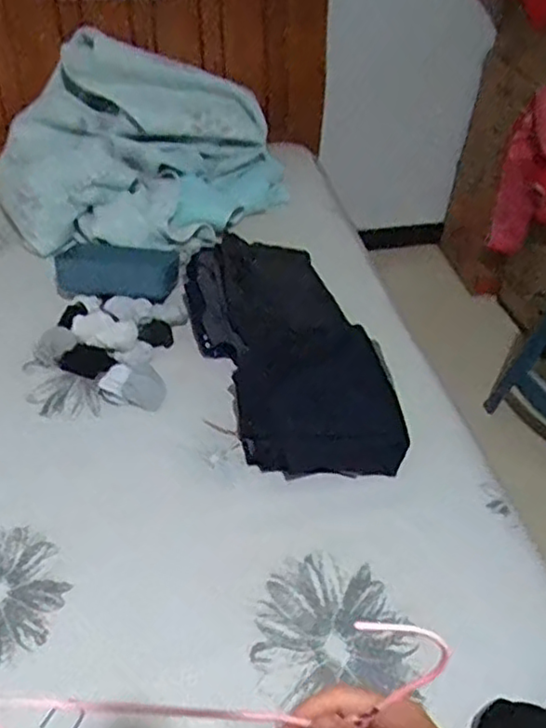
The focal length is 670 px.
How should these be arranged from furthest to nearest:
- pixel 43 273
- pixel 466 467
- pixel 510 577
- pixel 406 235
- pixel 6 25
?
pixel 406 235 → pixel 6 25 → pixel 43 273 → pixel 466 467 → pixel 510 577

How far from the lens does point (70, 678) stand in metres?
0.914

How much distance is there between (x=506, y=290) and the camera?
2.210m

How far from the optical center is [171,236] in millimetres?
1634

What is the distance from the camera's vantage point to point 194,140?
5.564 feet

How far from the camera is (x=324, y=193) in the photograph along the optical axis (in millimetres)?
1818

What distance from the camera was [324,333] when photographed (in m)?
1.355

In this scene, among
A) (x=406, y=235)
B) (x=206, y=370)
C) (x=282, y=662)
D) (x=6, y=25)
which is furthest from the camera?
(x=406, y=235)

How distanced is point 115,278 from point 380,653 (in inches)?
37.95

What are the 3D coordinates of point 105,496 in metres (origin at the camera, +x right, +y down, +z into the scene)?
(-0.297, 0.236, 1.172)

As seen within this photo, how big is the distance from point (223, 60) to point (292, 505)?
4.309ft

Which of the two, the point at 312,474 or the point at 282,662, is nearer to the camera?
the point at 282,662

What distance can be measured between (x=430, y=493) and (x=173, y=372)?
55.3 centimetres

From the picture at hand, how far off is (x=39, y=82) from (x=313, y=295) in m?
1.002

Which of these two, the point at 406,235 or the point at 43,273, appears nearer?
the point at 43,273

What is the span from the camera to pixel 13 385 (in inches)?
51.58

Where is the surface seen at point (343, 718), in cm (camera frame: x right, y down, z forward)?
(4.2, 20.9, 38.1)

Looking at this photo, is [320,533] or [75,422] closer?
[320,533]

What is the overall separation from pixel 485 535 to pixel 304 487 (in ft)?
1.021

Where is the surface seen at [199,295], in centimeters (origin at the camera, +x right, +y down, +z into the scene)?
(-15.7, -14.5, 144.0)

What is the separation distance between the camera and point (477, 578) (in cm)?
103.2

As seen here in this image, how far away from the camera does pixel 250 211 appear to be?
1.739m

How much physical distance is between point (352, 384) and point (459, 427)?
0.698 ft
